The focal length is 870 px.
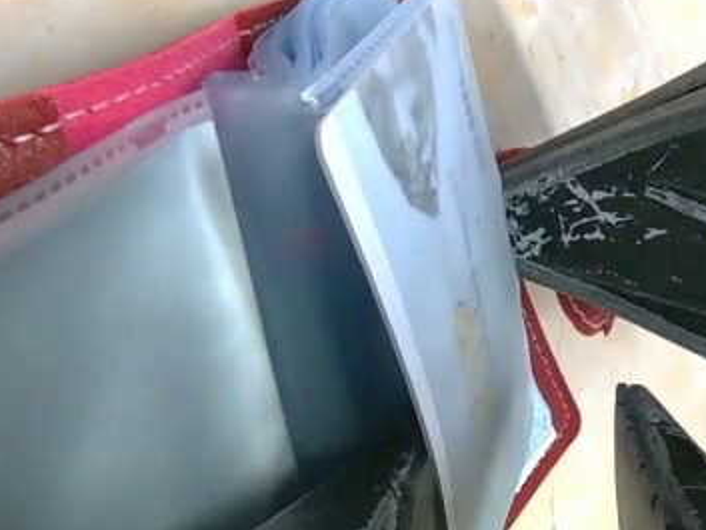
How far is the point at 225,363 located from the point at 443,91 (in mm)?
51

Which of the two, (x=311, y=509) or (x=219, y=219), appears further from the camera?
(x=219, y=219)

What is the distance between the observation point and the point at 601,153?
142mm

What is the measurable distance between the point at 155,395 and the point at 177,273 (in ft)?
0.053

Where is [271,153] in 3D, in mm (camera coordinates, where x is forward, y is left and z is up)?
(118, 10, 15)

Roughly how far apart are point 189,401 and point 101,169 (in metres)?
0.032

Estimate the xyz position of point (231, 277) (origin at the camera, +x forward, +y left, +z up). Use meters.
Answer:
(0.125, 0.016, -0.002)

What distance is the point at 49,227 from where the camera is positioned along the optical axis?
114 millimetres

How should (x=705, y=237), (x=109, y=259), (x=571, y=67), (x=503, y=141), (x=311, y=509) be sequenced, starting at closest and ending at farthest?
1. (x=311, y=509)
2. (x=109, y=259)
3. (x=705, y=237)
4. (x=503, y=141)
5. (x=571, y=67)

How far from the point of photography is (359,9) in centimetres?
14.5

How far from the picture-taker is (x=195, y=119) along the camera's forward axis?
0.419 ft

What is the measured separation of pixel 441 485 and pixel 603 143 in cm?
6.5

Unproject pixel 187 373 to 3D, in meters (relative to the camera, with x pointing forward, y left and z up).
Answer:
(0.120, 0.021, -0.014)

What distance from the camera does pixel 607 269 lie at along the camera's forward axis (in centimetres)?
15.1

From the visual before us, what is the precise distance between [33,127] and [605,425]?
13.8 centimetres

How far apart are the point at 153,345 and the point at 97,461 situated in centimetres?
1.6

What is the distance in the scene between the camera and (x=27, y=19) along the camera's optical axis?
125 mm

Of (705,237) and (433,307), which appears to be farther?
(705,237)

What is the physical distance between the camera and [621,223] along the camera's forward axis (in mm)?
146

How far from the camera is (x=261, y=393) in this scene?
0.126 metres

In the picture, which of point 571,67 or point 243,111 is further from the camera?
point 571,67

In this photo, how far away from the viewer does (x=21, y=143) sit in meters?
0.119

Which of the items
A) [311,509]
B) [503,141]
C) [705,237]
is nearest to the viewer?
[311,509]
